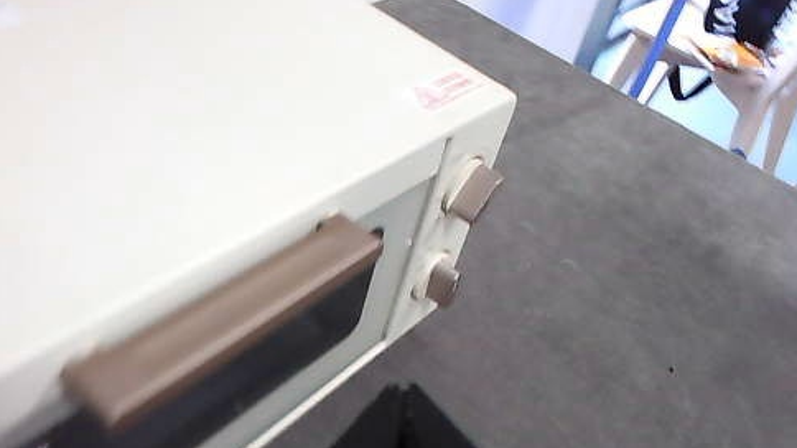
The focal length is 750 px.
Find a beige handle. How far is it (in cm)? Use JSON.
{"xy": [122, 381], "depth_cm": 24.6}
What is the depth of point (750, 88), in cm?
176.5
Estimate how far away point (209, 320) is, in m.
0.272
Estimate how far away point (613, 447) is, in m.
0.512
